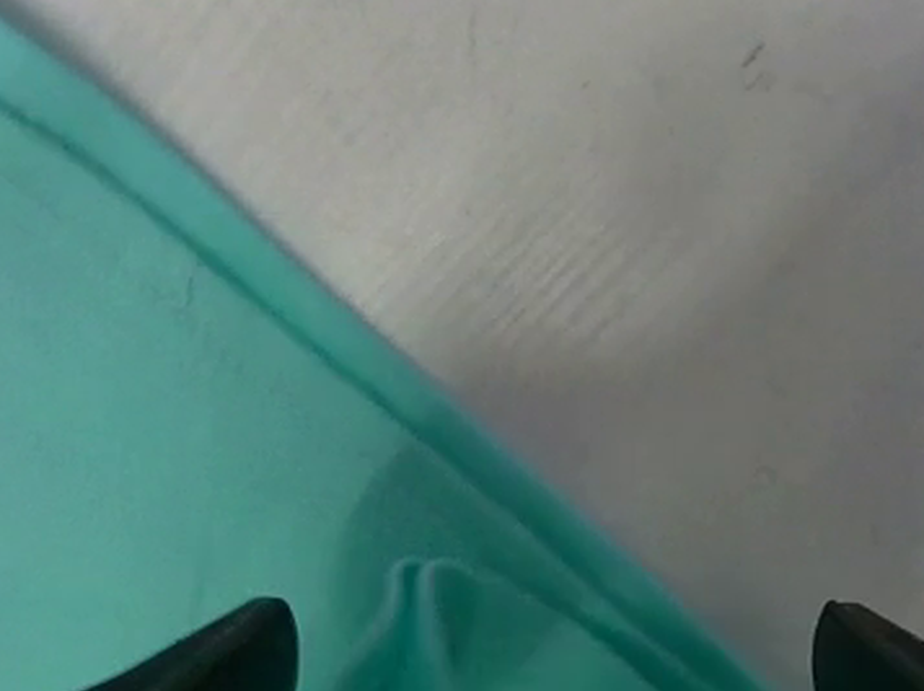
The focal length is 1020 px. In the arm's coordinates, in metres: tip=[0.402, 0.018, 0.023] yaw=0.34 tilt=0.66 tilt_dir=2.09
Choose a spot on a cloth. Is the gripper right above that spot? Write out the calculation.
Cloth: at (50, 417)
Where the gripper would land: (549, 573)
Error right in the image: about -0.085 m
Error up in the image: about 0.024 m
Image right, in the arm's axes = (cos(yaw), sin(yaw)) = (cos(0.34), sin(0.34)) = (0.943, 0.333)
Image up, in the arm's axes = (-sin(yaw), cos(yaw)) = (-0.333, 0.943)
Move = error right * image right + error up * image up = -0.085 * (0.943, 0.333) + 0.024 * (-0.333, 0.943) = (-0.088, -0.006) m
New position = tip + move = (0.402, 0.018) + (-0.088, -0.006) = (0.314, 0.012) m
Distance to move = sqrt((-0.088)^2 + (-0.006)^2) = 0.088 m
Lined up (within 0.02 m)? 0.088 >= 0.02, so no
